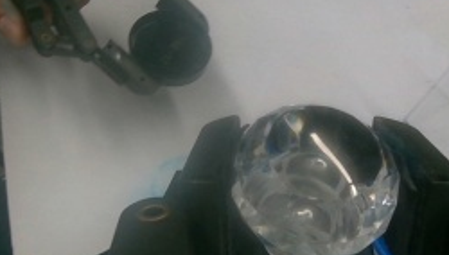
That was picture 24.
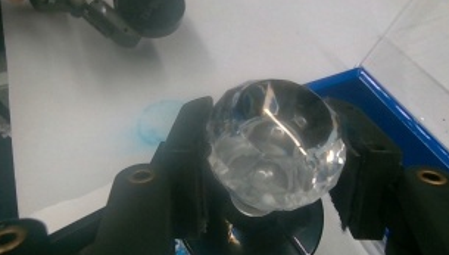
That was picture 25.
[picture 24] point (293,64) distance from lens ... 354 millimetres
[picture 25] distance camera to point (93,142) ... 234 millimetres
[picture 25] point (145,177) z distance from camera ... 73 millimetres
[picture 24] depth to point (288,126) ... 88 millimetres
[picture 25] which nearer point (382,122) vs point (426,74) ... Point (382,122)
